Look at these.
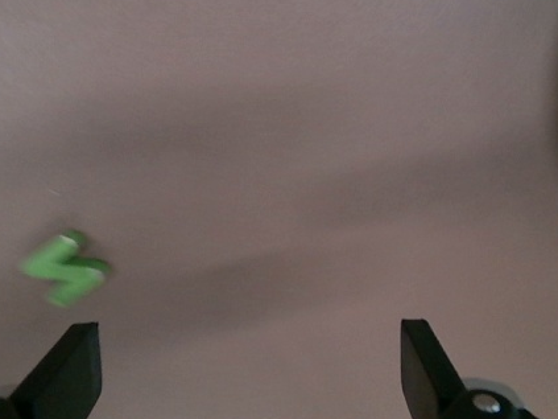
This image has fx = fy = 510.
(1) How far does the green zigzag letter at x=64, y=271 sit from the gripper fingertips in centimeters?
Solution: 14.1
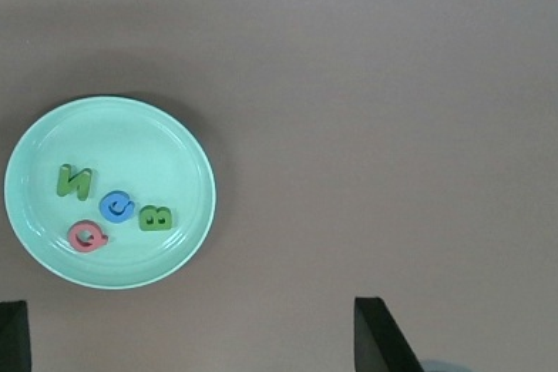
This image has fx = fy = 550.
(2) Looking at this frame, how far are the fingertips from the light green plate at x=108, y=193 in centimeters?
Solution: 39.5
